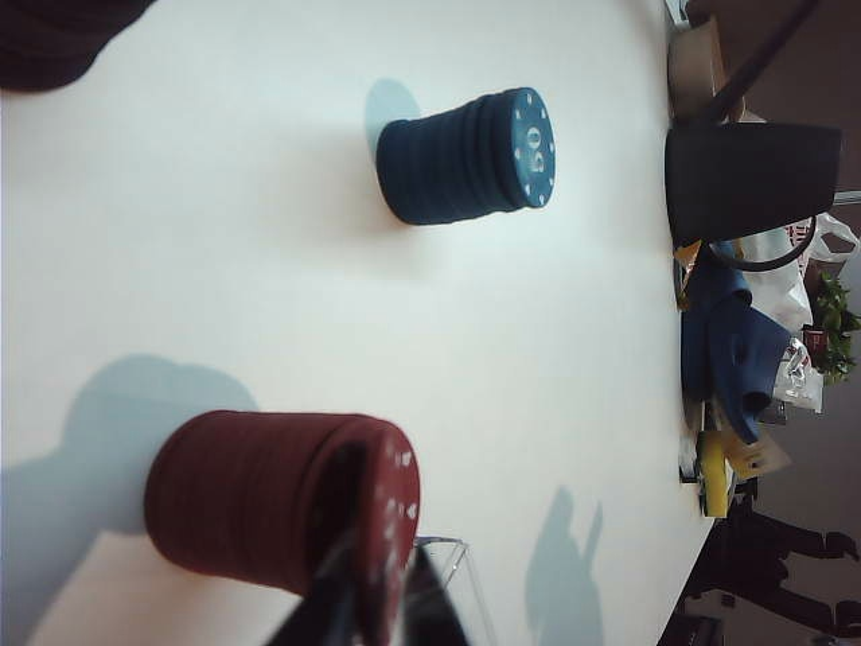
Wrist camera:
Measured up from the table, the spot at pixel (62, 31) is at 0.03 metres.
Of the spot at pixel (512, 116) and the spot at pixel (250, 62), the spot at pixel (250, 62) is lower.
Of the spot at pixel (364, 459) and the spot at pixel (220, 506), the spot at pixel (220, 506) is lower.
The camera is 0.13 metres above the table.
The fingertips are 0.07 metres off the table.
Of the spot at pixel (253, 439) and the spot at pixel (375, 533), the spot at pixel (375, 533) is higher.
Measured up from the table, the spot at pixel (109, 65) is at 0.00 metres.
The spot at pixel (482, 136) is 0.04 metres above the table.
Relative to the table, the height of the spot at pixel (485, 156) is 0.04 metres.
